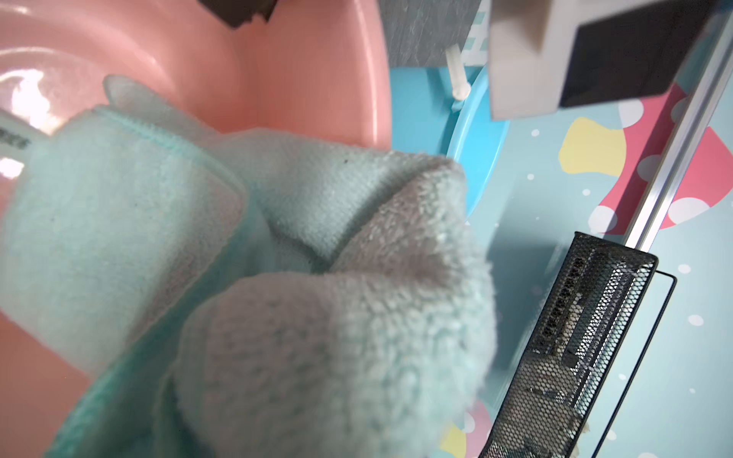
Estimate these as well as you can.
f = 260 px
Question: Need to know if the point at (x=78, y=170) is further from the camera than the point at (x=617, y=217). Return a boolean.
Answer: false

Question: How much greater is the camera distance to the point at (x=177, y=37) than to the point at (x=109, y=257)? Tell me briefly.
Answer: Roughly 39 mm farther from the camera.

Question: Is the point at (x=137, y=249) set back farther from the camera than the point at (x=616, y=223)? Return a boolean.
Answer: false

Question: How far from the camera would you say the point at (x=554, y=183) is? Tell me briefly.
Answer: I'd estimate 558 mm.

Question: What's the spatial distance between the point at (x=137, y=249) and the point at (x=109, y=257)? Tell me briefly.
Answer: About 12 mm apart.

